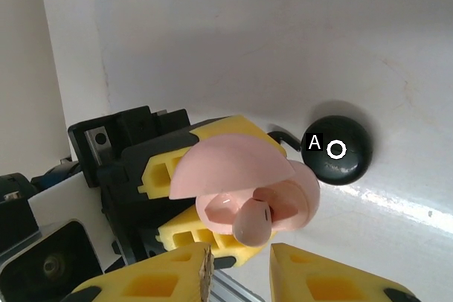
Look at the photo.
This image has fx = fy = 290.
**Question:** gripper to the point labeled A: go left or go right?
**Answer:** right

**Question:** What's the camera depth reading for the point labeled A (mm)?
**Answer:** 195

